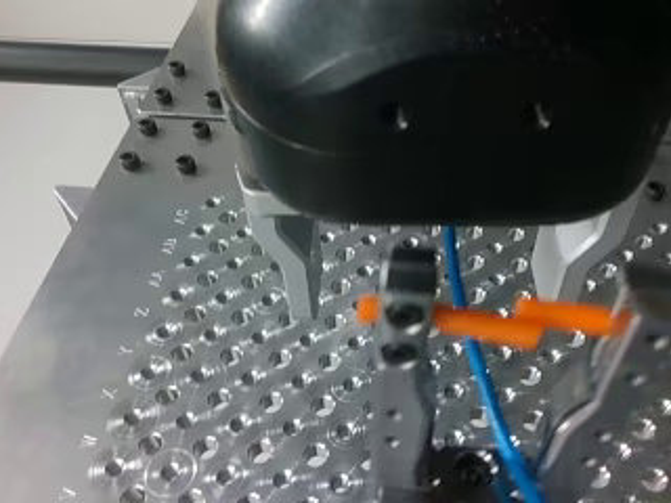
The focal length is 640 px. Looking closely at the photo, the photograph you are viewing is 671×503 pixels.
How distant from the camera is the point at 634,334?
6.3 centimetres

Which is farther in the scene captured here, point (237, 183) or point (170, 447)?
point (237, 183)

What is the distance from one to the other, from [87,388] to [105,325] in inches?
1.20

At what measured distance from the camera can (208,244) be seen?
12.04 inches

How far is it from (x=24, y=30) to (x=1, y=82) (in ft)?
4.995

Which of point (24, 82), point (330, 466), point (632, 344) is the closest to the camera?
point (632, 344)

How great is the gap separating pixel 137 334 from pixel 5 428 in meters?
0.057

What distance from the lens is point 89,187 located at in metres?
0.361

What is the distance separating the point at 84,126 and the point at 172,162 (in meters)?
0.134

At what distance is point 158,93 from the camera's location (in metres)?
0.387

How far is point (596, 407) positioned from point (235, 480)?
0.177m

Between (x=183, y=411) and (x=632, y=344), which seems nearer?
(x=632, y=344)

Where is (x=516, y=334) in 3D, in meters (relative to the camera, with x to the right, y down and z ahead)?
(0.020, 0.009, 0.068)

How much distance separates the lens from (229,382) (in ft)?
0.828

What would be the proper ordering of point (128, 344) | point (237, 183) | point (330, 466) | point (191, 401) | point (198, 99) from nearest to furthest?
point (330, 466) → point (191, 401) → point (128, 344) → point (237, 183) → point (198, 99)

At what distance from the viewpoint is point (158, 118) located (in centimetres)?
37.7

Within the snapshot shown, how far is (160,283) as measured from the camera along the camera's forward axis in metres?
0.291

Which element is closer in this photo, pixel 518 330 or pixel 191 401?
pixel 518 330

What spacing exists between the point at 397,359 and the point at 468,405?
183mm

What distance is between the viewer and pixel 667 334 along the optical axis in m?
0.062

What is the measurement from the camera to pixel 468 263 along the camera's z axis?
11.47 inches

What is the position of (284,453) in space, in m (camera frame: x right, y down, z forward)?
(-0.018, 0.073, 0.230)

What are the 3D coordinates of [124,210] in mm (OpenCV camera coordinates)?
(-103, -20, 324)
